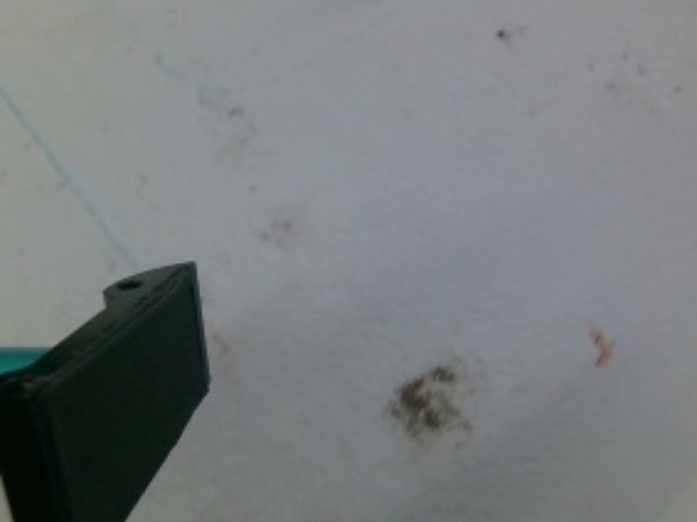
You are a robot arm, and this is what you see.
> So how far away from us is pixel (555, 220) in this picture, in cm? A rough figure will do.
18 centimetres
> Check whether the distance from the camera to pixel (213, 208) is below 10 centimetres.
no
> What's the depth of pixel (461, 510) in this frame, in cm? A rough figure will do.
14 centimetres
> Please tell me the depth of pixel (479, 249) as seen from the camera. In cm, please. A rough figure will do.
18 centimetres
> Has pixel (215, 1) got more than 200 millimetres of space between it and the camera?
yes
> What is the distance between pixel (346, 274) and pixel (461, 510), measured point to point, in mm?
78 millimetres
